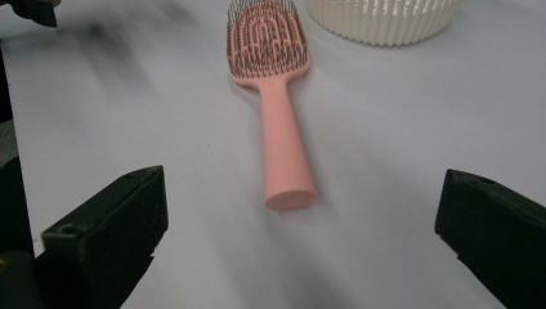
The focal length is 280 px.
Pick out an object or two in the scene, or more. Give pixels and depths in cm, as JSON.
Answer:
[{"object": "slim handle", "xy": [283, 146], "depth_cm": 17.1}]

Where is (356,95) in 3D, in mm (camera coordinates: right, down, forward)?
(67, -47, 224)

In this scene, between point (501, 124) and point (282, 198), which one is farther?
point (501, 124)

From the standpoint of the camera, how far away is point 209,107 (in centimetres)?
23.6

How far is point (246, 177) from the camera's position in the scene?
0.193 m

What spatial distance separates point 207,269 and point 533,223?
146mm

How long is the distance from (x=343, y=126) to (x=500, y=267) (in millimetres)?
146

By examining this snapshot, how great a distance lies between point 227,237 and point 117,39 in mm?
277

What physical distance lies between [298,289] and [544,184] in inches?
6.20

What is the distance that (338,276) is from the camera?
0.150 meters

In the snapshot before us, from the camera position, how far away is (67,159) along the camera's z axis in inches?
8.74

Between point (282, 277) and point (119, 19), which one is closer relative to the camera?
point (282, 277)

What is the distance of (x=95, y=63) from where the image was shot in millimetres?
294

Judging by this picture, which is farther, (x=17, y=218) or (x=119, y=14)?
(x=119, y=14)

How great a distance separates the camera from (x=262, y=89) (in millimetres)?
212

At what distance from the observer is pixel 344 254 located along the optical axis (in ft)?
0.512

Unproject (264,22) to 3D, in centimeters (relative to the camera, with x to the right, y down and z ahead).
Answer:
(-0.8, -12.9, 27.3)

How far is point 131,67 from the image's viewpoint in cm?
28.3
